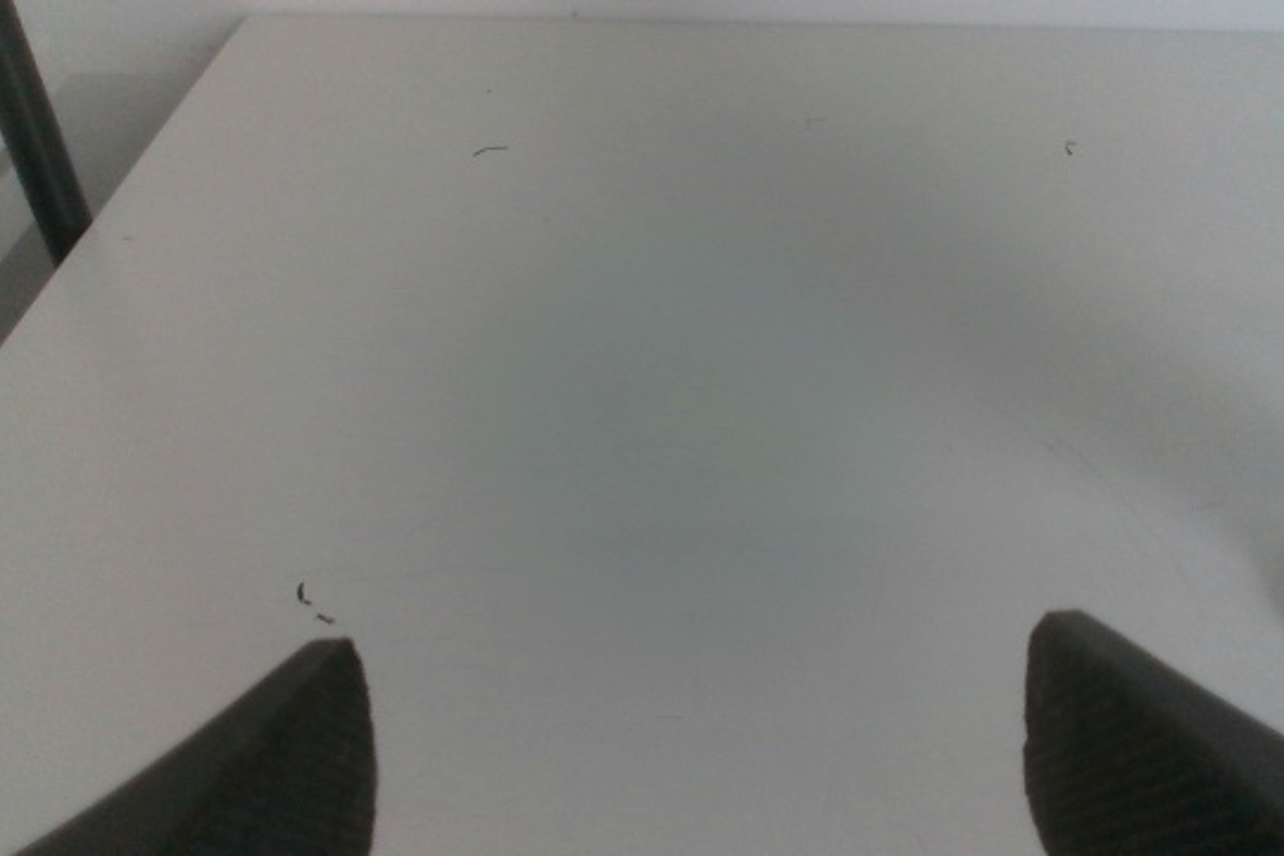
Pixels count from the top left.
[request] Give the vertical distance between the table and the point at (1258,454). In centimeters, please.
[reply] It's 0.0 cm up.
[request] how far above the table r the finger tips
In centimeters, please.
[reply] The tips are 11.5 cm up.
